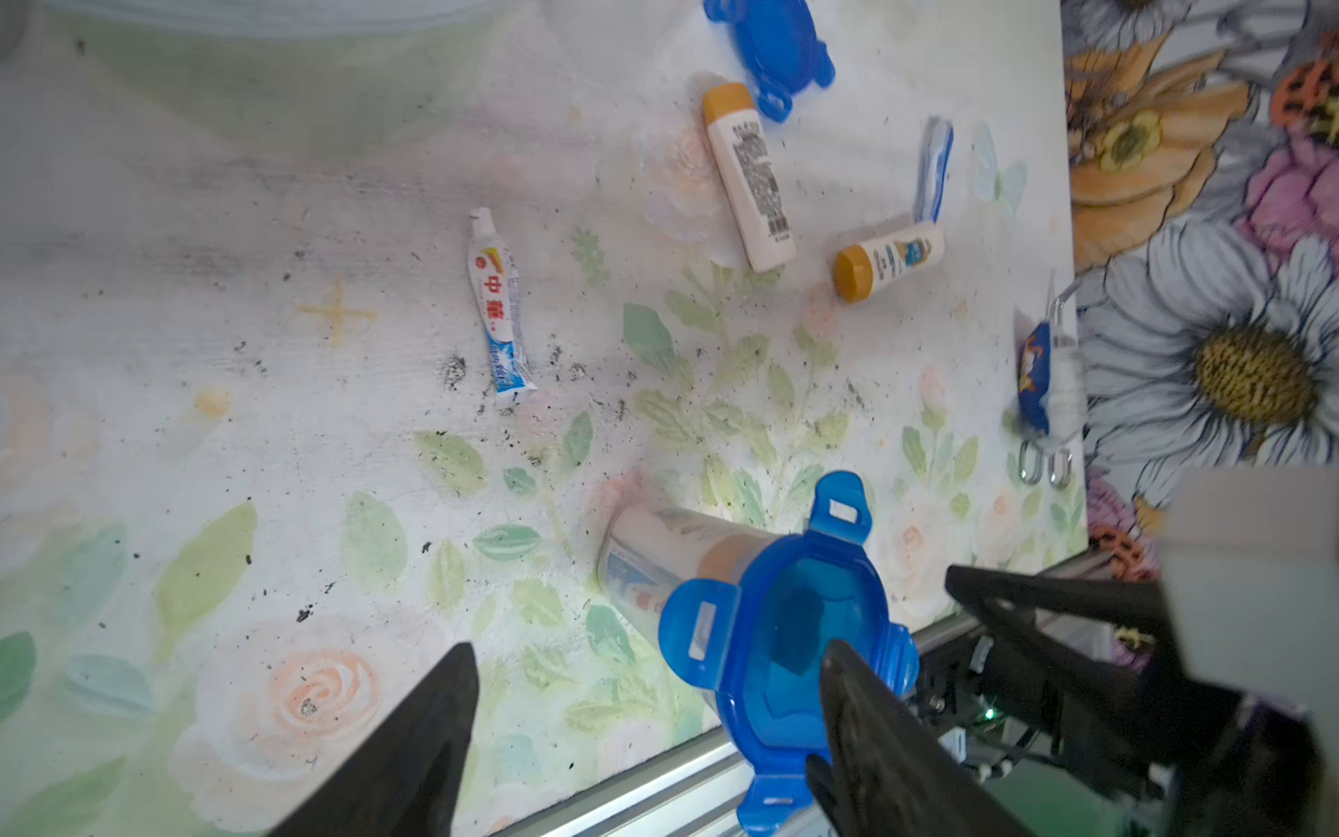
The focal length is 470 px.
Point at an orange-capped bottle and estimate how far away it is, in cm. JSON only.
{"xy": [750, 178], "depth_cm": 32.6}
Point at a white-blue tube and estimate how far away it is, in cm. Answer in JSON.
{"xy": [500, 304], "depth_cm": 25.4}
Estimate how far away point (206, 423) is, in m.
0.209
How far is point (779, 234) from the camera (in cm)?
33.3
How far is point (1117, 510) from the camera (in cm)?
62.1
